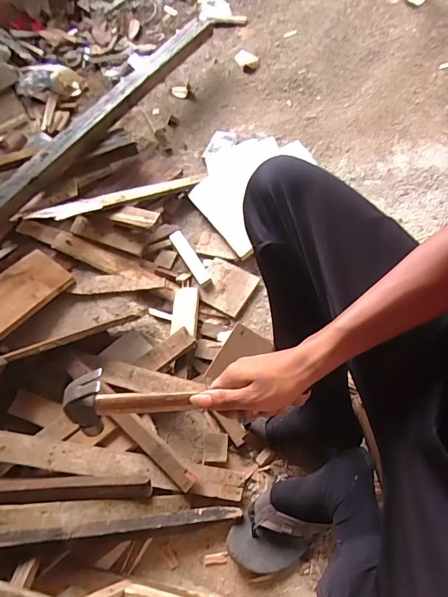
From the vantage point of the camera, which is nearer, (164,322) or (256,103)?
(164,322)

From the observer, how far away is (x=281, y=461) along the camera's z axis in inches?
28.96

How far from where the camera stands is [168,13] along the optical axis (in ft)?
5.011

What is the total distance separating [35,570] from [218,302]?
1.966ft

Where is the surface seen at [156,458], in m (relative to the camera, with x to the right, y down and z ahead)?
(-0.118, 0.302, 0.721)

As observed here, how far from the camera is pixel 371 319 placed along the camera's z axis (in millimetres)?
390

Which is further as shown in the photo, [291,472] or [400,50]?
[400,50]

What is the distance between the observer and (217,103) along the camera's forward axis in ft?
4.228

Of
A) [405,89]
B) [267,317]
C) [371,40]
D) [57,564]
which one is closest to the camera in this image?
[57,564]

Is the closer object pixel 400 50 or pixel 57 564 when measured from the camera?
pixel 57 564

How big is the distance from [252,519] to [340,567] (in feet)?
0.641

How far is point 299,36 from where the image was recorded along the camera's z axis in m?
1.367

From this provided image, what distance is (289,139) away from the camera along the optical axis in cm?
115.8

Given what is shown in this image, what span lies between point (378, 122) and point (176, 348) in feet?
2.892

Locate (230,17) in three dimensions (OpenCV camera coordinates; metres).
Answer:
(0.049, -0.974, 1.503)

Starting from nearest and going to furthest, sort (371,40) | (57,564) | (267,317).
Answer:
1. (57,564)
2. (267,317)
3. (371,40)

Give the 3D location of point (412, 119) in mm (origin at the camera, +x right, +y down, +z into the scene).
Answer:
(565, -520, 1130)

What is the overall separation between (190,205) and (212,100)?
0.409m

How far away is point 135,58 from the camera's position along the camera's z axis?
55.53 inches

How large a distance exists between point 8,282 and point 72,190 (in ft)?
0.927

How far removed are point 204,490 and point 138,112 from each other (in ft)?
3.691

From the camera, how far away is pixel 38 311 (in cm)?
96.0

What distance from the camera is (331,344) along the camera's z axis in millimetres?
390
